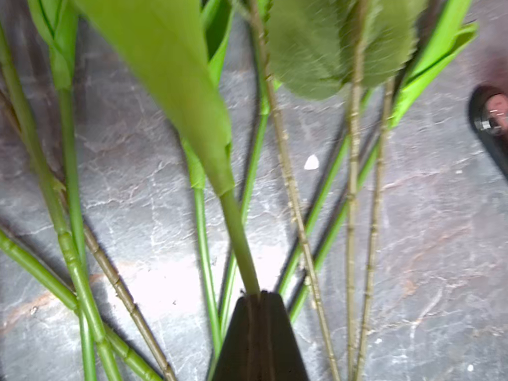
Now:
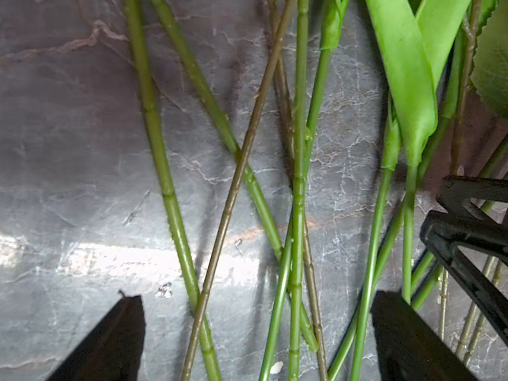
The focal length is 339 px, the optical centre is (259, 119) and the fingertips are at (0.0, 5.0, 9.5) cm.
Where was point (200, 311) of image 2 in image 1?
out of view
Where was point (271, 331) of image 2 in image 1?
out of view
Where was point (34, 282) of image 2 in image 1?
out of view
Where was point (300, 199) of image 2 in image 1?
[70, 253]
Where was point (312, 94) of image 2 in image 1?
[60, 140]
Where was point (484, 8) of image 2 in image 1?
out of view
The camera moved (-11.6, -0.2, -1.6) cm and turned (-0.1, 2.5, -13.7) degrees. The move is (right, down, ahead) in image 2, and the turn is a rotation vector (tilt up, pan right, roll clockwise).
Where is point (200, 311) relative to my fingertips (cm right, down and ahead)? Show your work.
Match in image 1: out of view, so can't triangulate
Estimated depth ~ 15.2 cm
Right of the camera ~ -2.6 cm
Down from the camera ~ 8.1 cm
Offset = (right, down, depth) - fingertips = (-2.6, 8.1, 15.2) - (0.0, 5.0, 9.5) = (-2.6, 3.1, 5.7) cm
Between the fingers? no
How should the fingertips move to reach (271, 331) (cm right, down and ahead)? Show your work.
Match in image 1: out of view, so can't triangulate
Estimated depth ~ 16.8 cm
Right of the camera ~ 0.6 cm
Down from the camera ~ 9.9 cm
Offset = (right, down, depth) - fingertips = (0.6, 9.9, 16.8) - (0.0, 5.0, 9.5) = (0.6, 4.9, 7.3) cm
Between the fingers? no
